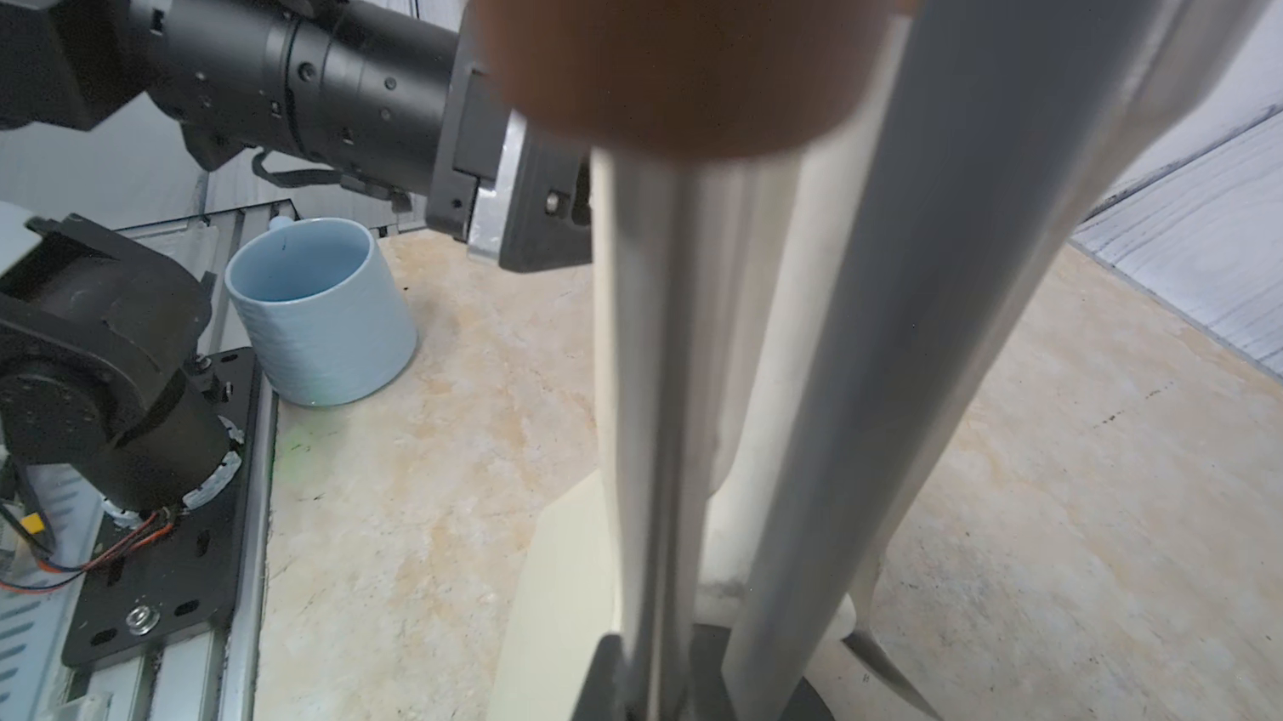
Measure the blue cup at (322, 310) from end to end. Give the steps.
True span ≈ 12.7 cm
Edges: (280, 218), (361, 397)
Span in pixels = √((361 - 280)² + (397 - 218)²) = 196 px
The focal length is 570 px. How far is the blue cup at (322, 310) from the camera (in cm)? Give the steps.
Depth = focal length · true span / span in pixels = 570 · 12.7 / 196 = 36.9 cm
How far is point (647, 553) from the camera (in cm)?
7.2
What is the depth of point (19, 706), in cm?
26.8
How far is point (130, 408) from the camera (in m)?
0.264
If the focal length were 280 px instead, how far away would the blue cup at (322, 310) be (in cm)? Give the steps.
Depth = focal length · true span / span in pixels = 280 · 12.7 / 196 = 18.1 cm
